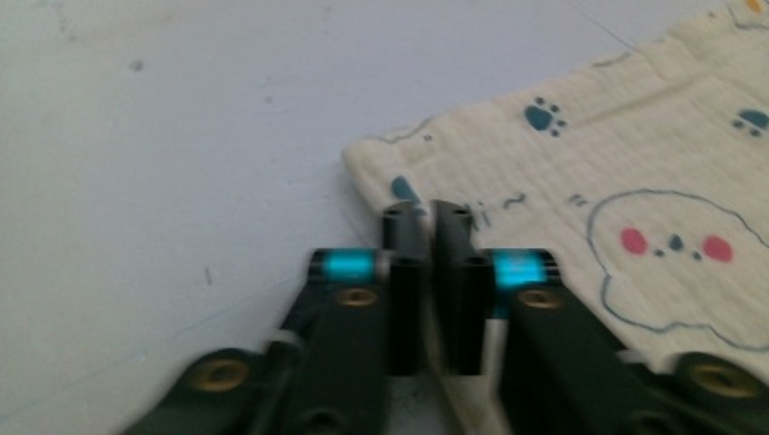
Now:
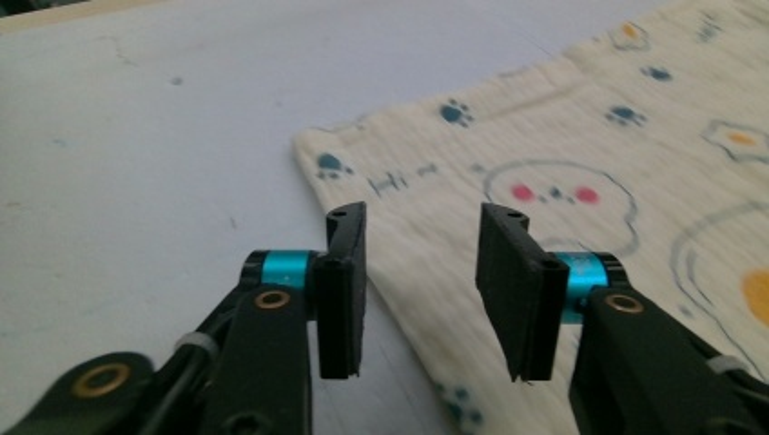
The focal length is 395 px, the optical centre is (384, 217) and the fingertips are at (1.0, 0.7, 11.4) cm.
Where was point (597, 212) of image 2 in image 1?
[733, 277]
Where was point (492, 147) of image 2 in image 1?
[593, 168]
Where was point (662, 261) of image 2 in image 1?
out of view
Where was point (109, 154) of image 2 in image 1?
[46, 171]
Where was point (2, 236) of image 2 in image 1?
out of view
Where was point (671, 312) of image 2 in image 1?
out of view
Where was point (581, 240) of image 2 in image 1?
[715, 323]
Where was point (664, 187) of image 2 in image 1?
out of view
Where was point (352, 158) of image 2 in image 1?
[419, 182]
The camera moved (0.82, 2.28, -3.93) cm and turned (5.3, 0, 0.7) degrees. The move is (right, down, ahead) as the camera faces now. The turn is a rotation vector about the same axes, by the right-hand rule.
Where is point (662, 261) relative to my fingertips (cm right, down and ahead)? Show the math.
Match in image 1: out of view, so can't triangulate
Estimated depth ≈ 14.0 cm
Right of the camera ≈ 10.0 cm
Down from the camera ≈ 1.6 cm
From the fingertips = (right, down, depth) − fingertips = (10.0, 1.6, 14.0) − (1.0, 0.7, 11.4) = (9.0, 0.9, 2.6) cm
Between the fingers? no
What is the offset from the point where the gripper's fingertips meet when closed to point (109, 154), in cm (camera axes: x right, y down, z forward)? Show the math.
Match in image 1: (46, 171)
Lens distortion: small
Corrected for the turn = (46, 171) rotated by (-5.3, 0, -0.7) degrees = (48, 212)
Parallax in x = 48 − 109 = -61 px
Pixels from centre = 48 − 384 = -336 px
Depth = (focal length × move right − pixels from centre × move ahead) ÷ parallax = (395 × 0.82 − (-336) × (-3.93)) ÷ (-61) = (323.9 − 1320.48) ÷ (-61) = -996.58 ÷ (-61) = 16.3 cm
Right of the camera ≈ -11.5 cm
Down from the camera ≈ -2.6 cm
From the fingertips = (right, down, depth) − fingertips = (-11.5, -2.6, 16.3) − (1.0, 0.7, 11.4) = (-12.5, -3.3, 4.9) cm
Between the fingers? no
